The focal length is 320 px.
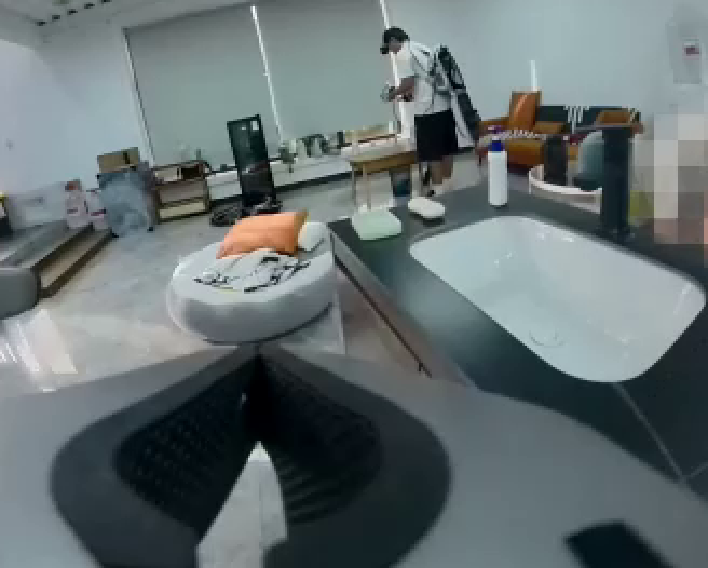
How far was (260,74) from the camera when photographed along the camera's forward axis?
3289 mm

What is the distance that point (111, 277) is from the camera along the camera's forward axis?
7.241 feet

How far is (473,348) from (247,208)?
3.119m

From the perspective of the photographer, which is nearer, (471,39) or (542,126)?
(542,126)

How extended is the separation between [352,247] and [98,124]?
411.9 centimetres

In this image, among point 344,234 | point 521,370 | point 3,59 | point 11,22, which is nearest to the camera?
point 521,370

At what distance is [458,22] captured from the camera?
3512mm

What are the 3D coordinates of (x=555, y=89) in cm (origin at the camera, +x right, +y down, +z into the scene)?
(220.3, -178.9, 287.0)

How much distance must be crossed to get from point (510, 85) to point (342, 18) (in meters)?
2.240

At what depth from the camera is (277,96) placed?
349.4cm

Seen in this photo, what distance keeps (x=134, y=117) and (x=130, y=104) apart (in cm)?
17.5

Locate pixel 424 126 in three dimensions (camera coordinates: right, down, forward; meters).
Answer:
(0.617, -1.221, 2.465)

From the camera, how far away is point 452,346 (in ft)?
1.277

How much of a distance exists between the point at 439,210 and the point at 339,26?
398.9cm

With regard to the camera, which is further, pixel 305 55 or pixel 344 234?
pixel 305 55

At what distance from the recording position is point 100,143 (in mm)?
2899

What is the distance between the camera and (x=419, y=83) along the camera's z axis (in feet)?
7.576

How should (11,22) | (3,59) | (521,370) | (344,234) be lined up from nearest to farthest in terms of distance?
(521,370), (344,234), (11,22), (3,59)

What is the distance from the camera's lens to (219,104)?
329.1 centimetres

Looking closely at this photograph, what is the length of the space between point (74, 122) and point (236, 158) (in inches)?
89.44

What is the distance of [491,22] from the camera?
10.118 ft

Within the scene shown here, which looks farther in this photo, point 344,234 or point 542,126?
point 542,126

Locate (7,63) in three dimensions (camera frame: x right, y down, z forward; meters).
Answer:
(-4.290, -2.522, 1.926)
